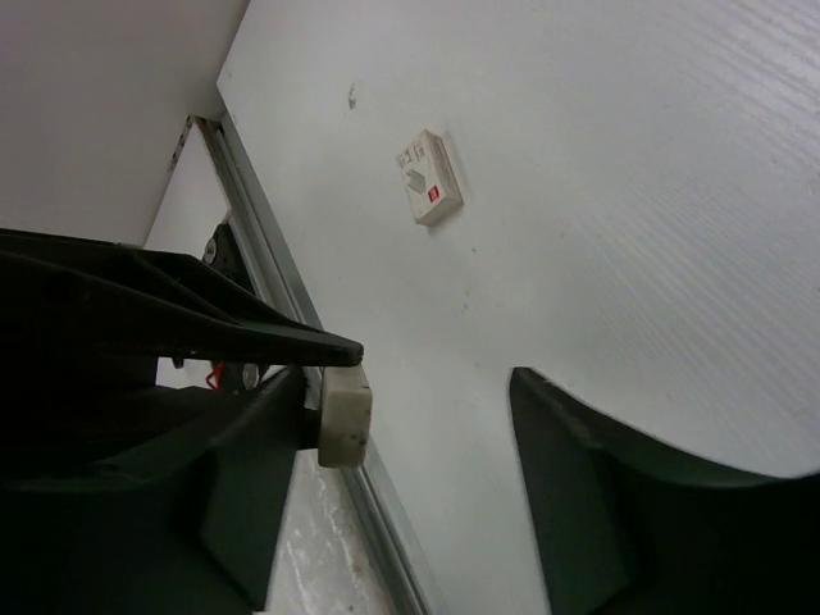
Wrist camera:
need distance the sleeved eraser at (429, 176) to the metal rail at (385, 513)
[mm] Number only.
225

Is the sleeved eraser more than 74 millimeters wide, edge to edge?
No.

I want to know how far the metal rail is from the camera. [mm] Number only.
341

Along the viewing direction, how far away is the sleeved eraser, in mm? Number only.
317

